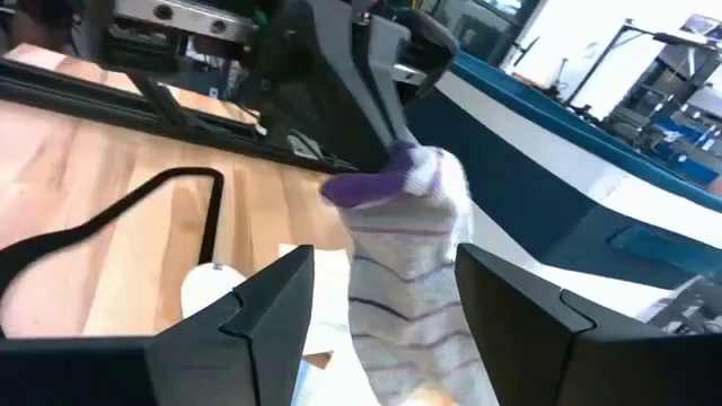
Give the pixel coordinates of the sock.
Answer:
(406, 294)

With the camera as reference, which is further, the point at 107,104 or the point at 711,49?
the point at 711,49

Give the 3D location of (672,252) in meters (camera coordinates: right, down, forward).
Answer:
(0.252, 0.040, 0.289)

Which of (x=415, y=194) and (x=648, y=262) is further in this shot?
(x=648, y=262)

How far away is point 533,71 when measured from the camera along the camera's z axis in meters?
3.99

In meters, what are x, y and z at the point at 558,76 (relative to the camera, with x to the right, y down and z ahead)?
(2.111, -1.322, 3.816)

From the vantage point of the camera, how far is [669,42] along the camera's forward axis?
3.14 metres

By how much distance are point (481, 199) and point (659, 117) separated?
3.97 metres

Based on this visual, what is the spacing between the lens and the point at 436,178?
12.8 centimetres

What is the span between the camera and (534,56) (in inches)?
156.36

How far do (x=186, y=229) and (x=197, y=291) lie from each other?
9.2 cm

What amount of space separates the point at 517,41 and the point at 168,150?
4.47 metres

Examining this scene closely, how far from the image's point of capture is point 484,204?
0.34 meters

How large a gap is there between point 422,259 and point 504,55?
4.69 m

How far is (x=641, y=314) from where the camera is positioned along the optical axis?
42.7 centimetres

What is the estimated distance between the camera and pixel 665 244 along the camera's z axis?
0.29 metres

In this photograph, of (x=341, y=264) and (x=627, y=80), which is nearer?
(x=341, y=264)

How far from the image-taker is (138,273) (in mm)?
314
